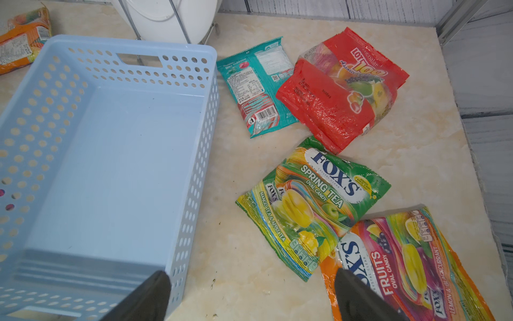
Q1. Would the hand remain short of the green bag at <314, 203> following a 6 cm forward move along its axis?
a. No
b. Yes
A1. b

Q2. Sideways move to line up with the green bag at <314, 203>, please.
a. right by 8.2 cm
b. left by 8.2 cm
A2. a

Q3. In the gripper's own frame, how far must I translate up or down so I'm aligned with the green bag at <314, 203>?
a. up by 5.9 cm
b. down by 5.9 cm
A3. b

